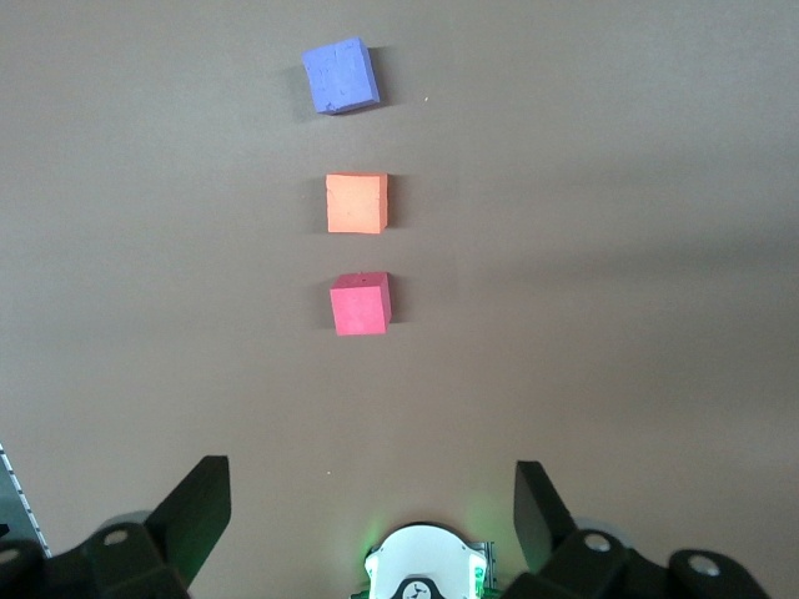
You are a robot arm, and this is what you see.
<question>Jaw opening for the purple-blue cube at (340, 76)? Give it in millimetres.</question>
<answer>About 66 mm</answer>
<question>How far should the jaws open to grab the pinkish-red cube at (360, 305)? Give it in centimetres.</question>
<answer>About 6.9 cm</answer>
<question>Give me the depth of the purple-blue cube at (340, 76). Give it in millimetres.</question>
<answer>About 485 mm</answer>
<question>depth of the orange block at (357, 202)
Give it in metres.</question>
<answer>About 0.526 m</answer>
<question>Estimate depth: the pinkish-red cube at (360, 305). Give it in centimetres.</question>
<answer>About 56.7 cm</answer>
